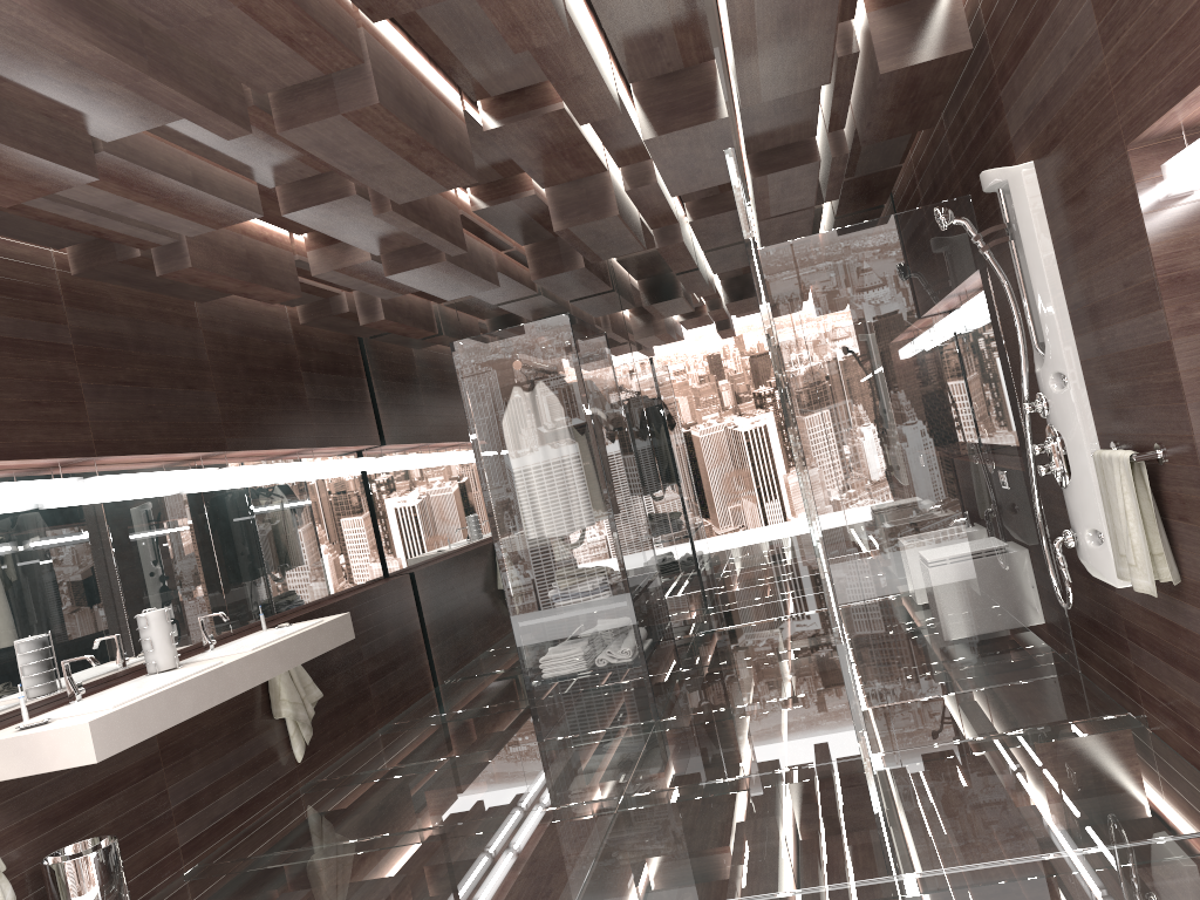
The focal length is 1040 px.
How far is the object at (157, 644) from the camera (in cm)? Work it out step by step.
Endpoints: (152, 608), (166, 671)
True span ≈ 26.5 cm
Span in the image = √((166 - 152)² + (671 - 608)²) = 65 px
Depth = focal length · true span / span in the image = 1040 · 26.5 / 65 = 424.0 cm
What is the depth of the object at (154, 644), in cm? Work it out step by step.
Endpoints: (153, 608), (165, 671)
True span ≈ 26.3 cm
Span in the image = √((165 - 153)² + (671 - 608)²) = 64 px
Depth = focal length · true span / span in the image = 1040 · 26.3 / 64 = 427.4 cm
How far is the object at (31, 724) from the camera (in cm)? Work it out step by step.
Endpoints: (16, 727), (50, 718)
True span ≈ 11.3 cm
Span in the image = √((50 - 16)² + (727 - 718)²) = 35 px
Depth = focal length · true span / span in the image = 1040 · 11.3 / 35 = 335.8 cm
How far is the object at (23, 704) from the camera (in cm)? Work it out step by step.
Endpoints: (20, 688), (26, 725)
True span ≈ 12.8 cm
Span in the image = √((26 - 20)² + (725 - 688)²) = 37 px
Depth = focal length · true span / span in the image = 1040 · 12.8 / 37 = 359.8 cm
